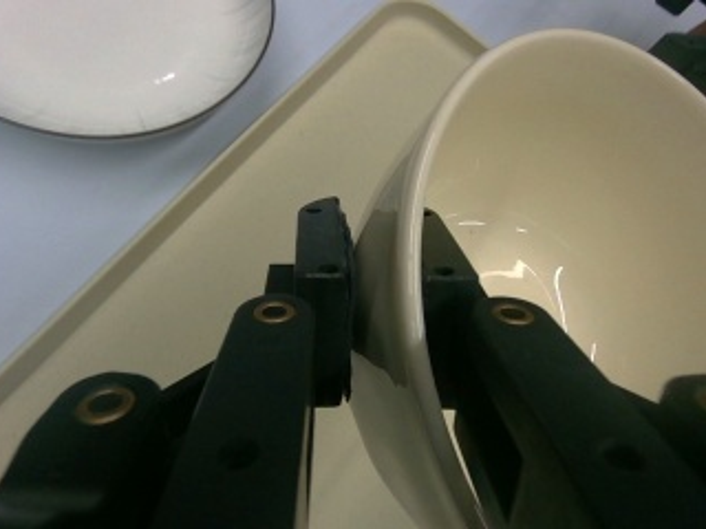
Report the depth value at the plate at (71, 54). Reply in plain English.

The plate at (71, 54) lies at roughly 9.8 inches from the camera.

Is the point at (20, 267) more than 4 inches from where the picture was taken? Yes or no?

yes

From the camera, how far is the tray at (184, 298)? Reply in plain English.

The tray at (184, 298) lies at roughly 9.0 inches from the camera.

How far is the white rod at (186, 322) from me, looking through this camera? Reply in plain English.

I can't tell, because I don't see any white rod.

